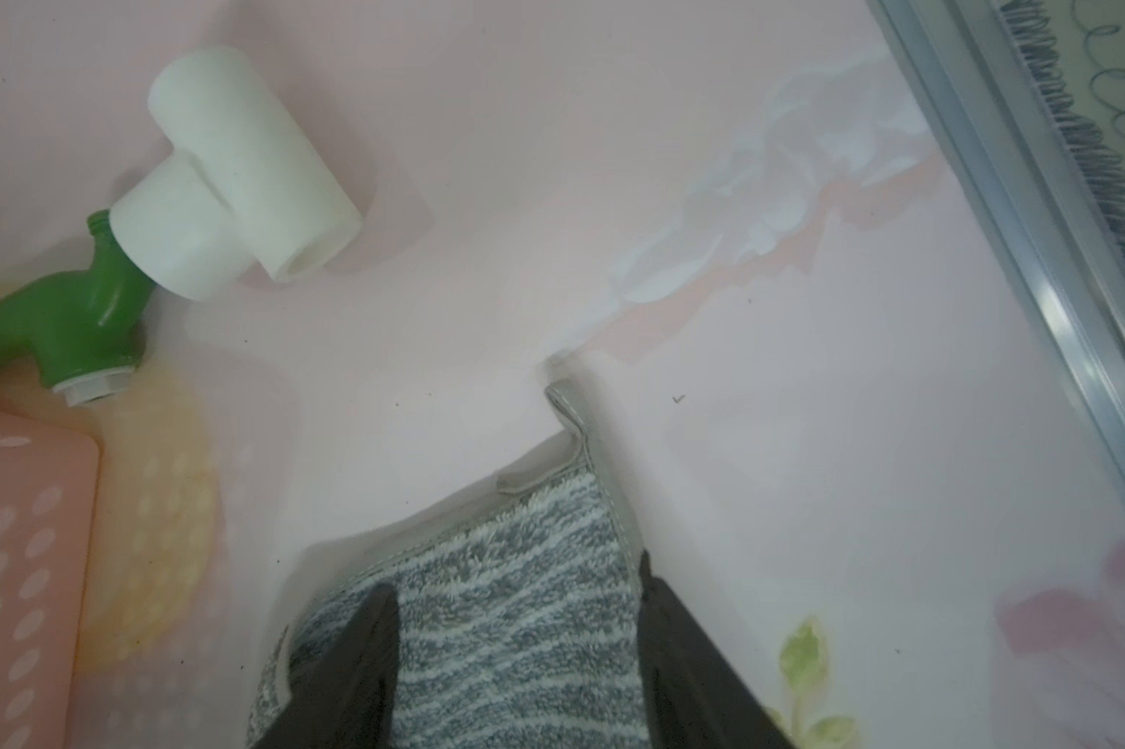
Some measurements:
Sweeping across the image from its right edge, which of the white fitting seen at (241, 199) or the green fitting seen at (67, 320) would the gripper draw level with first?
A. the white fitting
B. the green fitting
A.
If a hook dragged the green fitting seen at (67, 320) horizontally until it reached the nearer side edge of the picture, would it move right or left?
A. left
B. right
A.
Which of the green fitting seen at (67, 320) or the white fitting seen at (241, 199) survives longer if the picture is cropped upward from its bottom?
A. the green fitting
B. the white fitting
B.
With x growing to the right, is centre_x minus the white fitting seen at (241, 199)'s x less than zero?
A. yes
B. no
B.
